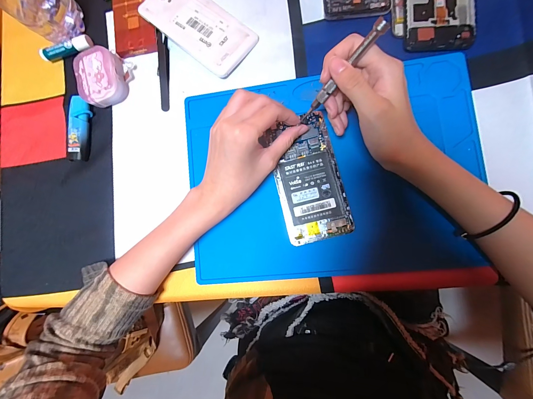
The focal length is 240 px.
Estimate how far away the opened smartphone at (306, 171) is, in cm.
27.0
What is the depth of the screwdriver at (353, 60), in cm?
21.4
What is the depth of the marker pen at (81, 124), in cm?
31.1
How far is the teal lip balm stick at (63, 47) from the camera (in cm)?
32.5
